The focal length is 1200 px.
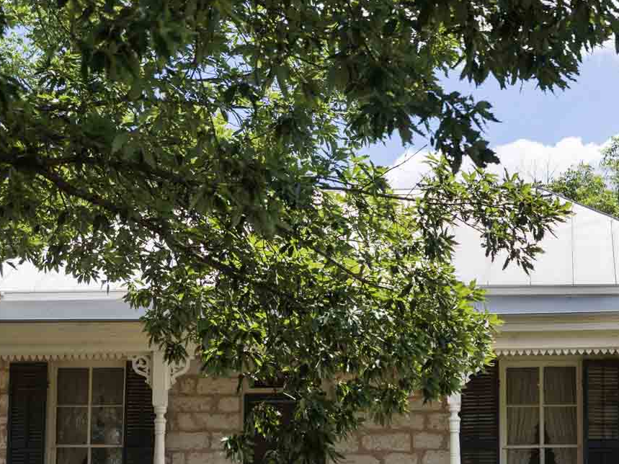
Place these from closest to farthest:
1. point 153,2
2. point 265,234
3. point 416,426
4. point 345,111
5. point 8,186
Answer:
1. point 153,2
2. point 265,234
3. point 8,186
4. point 345,111
5. point 416,426

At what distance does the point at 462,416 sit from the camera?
11801 mm

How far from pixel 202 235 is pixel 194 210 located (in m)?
0.97

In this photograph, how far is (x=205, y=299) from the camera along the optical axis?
8272 mm

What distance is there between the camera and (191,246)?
8.01 metres

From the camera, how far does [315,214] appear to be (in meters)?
7.68

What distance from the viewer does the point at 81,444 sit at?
12.5m

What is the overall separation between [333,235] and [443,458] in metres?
4.45

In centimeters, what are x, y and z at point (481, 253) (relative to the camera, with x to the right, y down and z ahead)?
(185, 23, 1274)

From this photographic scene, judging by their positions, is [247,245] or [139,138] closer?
[139,138]

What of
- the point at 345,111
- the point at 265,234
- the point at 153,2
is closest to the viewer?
the point at 153,2

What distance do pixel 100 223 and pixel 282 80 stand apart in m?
1.74

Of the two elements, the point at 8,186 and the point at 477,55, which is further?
the point at 8,186

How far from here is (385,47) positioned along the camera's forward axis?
5.41 metres

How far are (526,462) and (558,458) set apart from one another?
326 millimetres

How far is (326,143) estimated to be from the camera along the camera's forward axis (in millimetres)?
8782

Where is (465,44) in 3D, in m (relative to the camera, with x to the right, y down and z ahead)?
(0.68, -0.82, 5.23)

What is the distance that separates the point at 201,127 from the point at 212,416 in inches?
244

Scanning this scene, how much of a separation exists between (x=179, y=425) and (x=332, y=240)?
483 cm

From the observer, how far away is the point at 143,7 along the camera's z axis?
4.74 metres

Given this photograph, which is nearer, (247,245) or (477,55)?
(477,55)

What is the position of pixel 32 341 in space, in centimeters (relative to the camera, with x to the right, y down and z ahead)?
(-253, 100, 1117)

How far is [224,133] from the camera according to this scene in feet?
26.7
